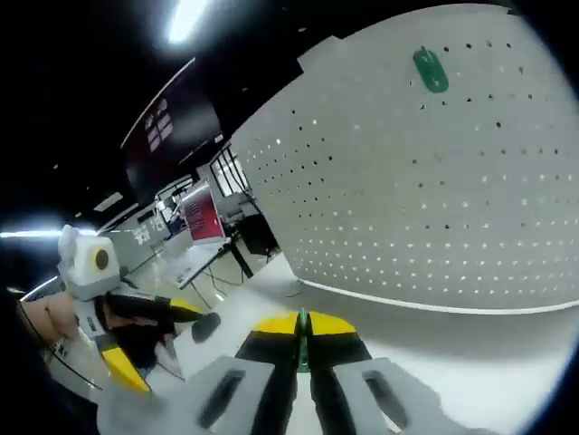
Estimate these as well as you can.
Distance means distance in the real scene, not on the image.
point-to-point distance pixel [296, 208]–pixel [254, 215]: 93.0 in
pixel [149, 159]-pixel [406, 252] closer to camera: Pixel [406, 252]
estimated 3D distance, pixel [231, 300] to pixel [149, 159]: 24.8 in
